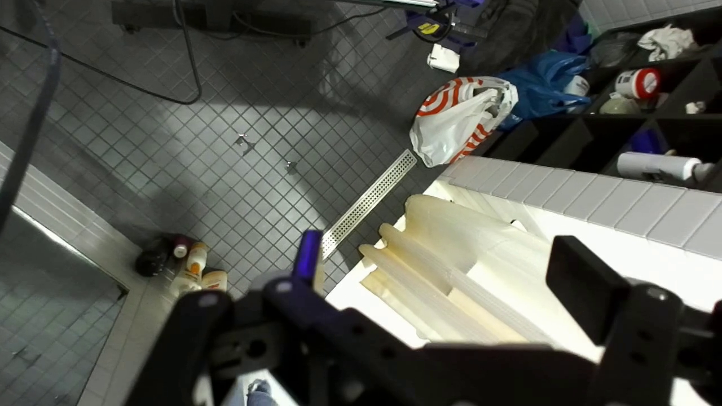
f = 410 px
Work out how far the spot at pixel (x=19, y=68) is from the camera's viewpoint. The camera is 1.20 m from the spot at pixel (x=19, y=68).
Estimate the distance between the camera and the spot at pixel (x=634, y=66). Approximately 1.38 m.
Which has the larger depth value, the spot at pixel (x=550, y=161) or the spot at pixel (x=384, y=164)? That would be the spot at pixel (x=384, y=164).
For this image, determine the depth of the spot at pixel (x=515, y=175). I'd estimate 1.29 m.
depth of the spot at pixel (x=525, y=100) It's about 1.51 m away.
Less than 0.9 m between the lens and the spot at pixel (x=377, y=210)? no
Give an estimate of the distance between the spot at pixel (x=19, y=68) and the spot at pixel (x=384, y=164). Best guess: 1.17 m.
